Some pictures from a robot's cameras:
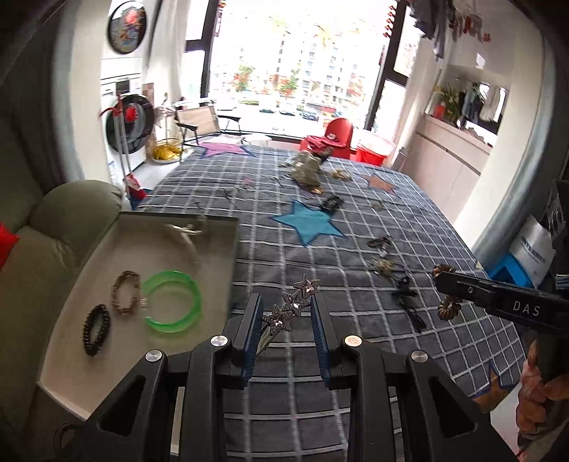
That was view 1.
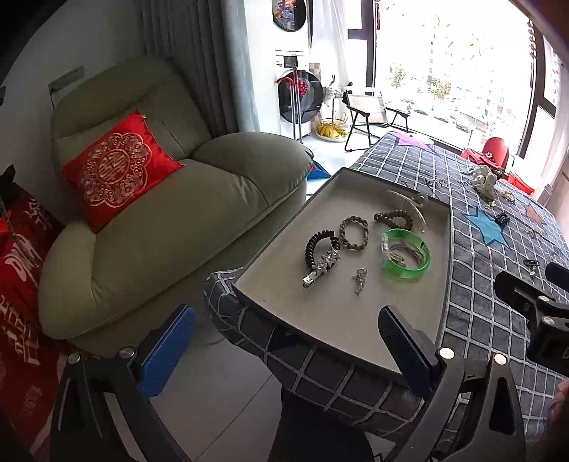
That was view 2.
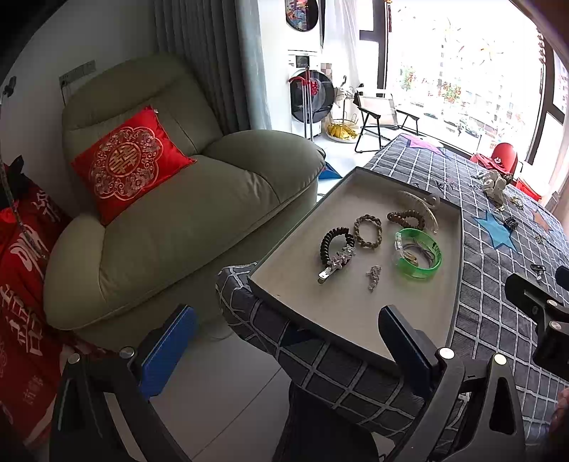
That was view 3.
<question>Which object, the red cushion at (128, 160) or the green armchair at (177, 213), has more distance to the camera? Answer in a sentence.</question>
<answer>The red cushion is farther.</answer>
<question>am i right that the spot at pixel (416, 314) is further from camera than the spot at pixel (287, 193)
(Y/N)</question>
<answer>N.</answer>
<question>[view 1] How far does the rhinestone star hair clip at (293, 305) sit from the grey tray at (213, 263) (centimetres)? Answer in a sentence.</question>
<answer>It's about 17.8 centimeters.</answer>
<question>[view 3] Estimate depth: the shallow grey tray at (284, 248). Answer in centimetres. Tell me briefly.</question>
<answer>About 25.5 centimeters from the camera.</answer>
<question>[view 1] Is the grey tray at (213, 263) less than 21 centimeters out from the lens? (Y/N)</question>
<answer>N.</answer>
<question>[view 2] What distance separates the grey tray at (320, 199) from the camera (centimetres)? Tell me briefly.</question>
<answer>Roughly 32.8 centimeters from the viewpoint.</answer>
